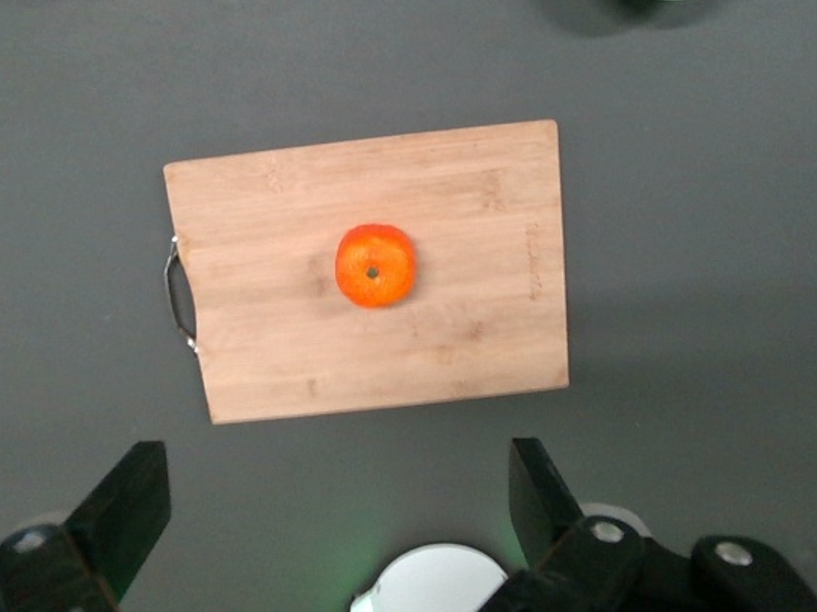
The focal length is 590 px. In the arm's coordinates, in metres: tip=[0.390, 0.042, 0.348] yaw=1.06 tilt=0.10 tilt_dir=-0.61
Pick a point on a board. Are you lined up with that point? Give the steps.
Board: pixel (343, 363)
Going straight down, the gripper lands at: (367, 267)
Gap right in the image: about -0.026 m
Gap up in the image: about -0.099 m
Image right, in the arm's axes = (cos(yaw), sin(yaw)) = (cos(1.06), sin(1.06)) = (0.489, 0.872)
Image up, in the arm's axes = (-sin(yaw), cos(yaw)) = (-0.872, 0.489)
Move = gap right * image right + gap up * image up = -0.026 * (0.489, 0.872) + (-0.099) * (-0.872, 0.489) = (0.074, -0.071) m
Goal = tip + move = (0.390, 0.042) + (0.074, -0.071) = (0.464, -0.029) m
Distance to move = sqrt(0.074^2 + (-0.071)^2) = 0.103 m
Lined up (within 0.02 m)? 0.103 >= 0.02, so no
